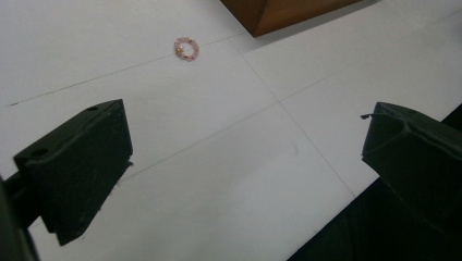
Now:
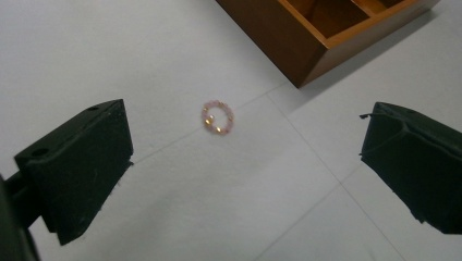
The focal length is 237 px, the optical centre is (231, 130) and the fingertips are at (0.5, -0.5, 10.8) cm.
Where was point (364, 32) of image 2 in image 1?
out of view
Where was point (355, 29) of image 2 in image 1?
out of view
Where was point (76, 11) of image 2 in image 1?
out of view
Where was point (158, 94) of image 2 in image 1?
[141, 29]
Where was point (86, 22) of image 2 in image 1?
out of view
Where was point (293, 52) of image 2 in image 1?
[248, 5]
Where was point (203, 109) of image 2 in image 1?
[175, 41]
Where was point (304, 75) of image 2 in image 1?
[256, 24]
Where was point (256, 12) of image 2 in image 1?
out of view
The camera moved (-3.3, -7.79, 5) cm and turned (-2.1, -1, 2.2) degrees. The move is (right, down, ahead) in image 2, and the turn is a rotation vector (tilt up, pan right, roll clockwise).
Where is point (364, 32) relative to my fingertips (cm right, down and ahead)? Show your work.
In image 1: out of view, so can't triangulate
Depth ≈ 18.8 cm
Right of the camera ≈ 10.7 cm
Down from the camera ≈ -7.9 cm
Offset = (right, down, depth) − fingertips = (10.7, -7.9, 18.8) − (0.5, -0.5, 10.8) = (10.2, -7.4, 8.0) cm
Between the fingers? no
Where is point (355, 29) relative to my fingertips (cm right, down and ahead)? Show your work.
In image 1: out of view, so can't triangulate
Depth ≈ 17.9 cm
Right of the camera ≈ 9.5 cm
Down from the camera ≈ -7.7 cm
Offset = (right, down, depth) − fingertips = (9.5, -7.7, 17.9) − (0.5, -0.5, 10.8) = (9.0, -7.2, 7.1) cm
Between the fingers? no
